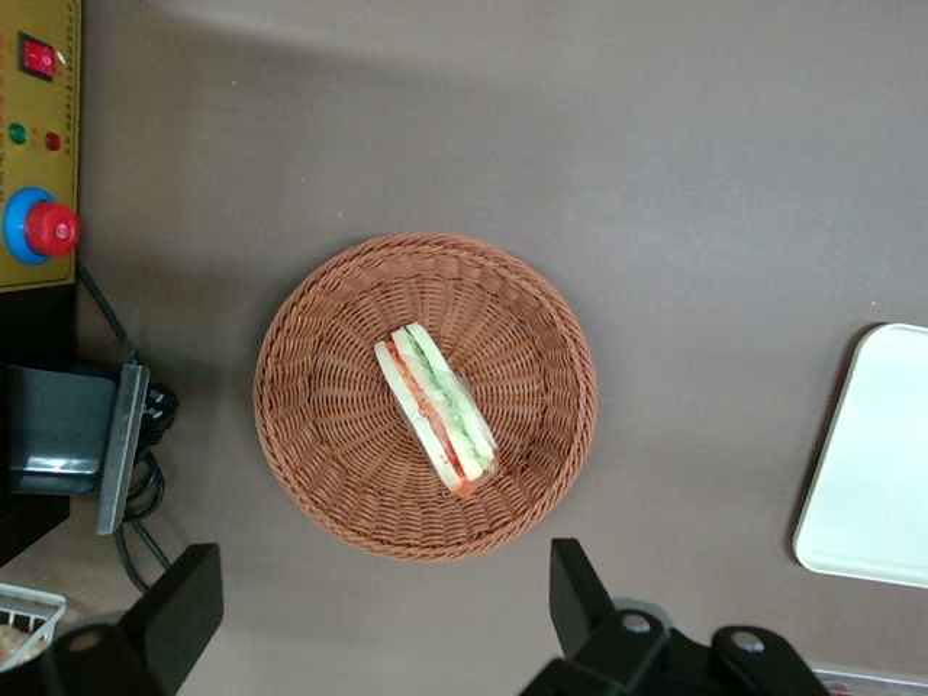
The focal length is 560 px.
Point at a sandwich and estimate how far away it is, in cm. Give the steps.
Position in the image: (440, 409)
Edge pixels: (411, 424), (469, 393)
Apparent span = √((469 − 411)² + (424 − 393)²) = 66 px
Real span ≈ 5.4 cm
Distance = focal length × real span / apparent span = 560 × 5.4 / 66 = 45.8 cm
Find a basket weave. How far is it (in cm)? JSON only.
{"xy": [342, 456], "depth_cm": 53.5}
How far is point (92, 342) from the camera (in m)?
0.516
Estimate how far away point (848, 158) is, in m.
0.503
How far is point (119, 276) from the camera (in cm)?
50.5
